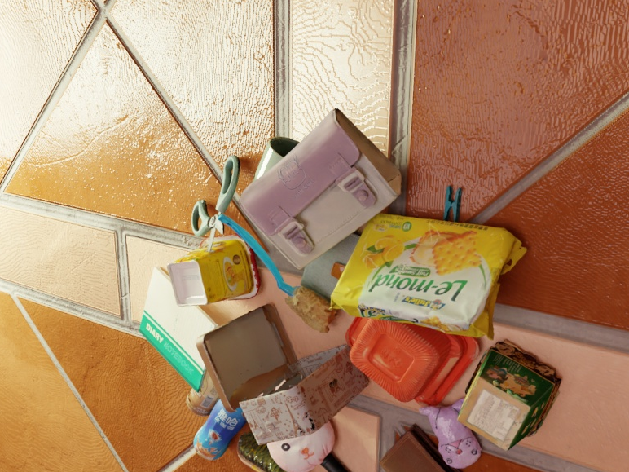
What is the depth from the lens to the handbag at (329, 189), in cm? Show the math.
Edge pixels: (267, 244), (377, 147)
True size parallel to the image plane ≈ 20.9 cm
Size in pixels = √((377 − 267)² + (244 − 147)²) = 147 px
Focal length ≈ 750 px
Depth = focal length × true size / size in pixels = 750 × 20.9 / 147 = 106.6 cm
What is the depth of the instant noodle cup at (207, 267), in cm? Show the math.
Edge pixels: (167, 270), (258, 270)
True size parallel to the image plane ≈ 15.3 cm
Size in pixels = 258 − 167 = 91 px
Depth = focal length × true size / size in pixels = 750 × 15.3 / 91 = 126.1 cm
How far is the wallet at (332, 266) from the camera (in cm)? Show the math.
Edge pixels: (356, 232), (325, 299)
True size parallel to the image plane ≈ 11.4 cm
Size in pixels = √((356 − 325)² + (299 − 232)²) = 74 px
Depth = focal length × true size / size in pixels = 750 × 11.4 / 74 = 115.5 cm
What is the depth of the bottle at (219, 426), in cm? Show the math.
Edge pixels: (240, 407), (206, 458)
True size parallel to the image plane ≈ 11.3 cm
Size in pixels = √((240 − 206)² + (458 − 407)²) = 61 px
Depth = focal length × true size / size in pixels = 750 × 11.3 / 61 = 138.9 cm
